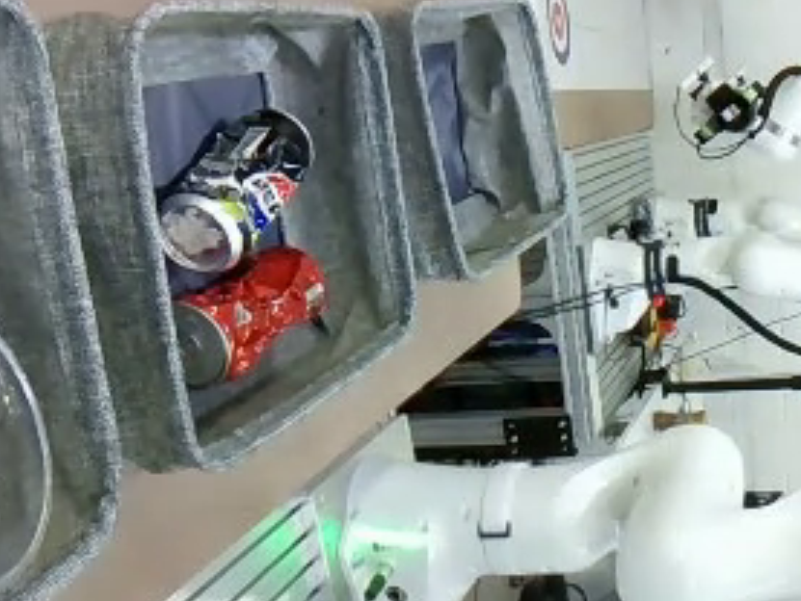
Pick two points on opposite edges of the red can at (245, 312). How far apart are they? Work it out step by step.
Actual size ≈ 4.8 cm
Edge pixels: (227, 278), (267, 351)
Size in pixels = √((267 - 227)² + (351 - 278)²) = 83 px
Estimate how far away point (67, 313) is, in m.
0.374
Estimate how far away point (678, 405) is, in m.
2.741
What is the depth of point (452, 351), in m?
0.985
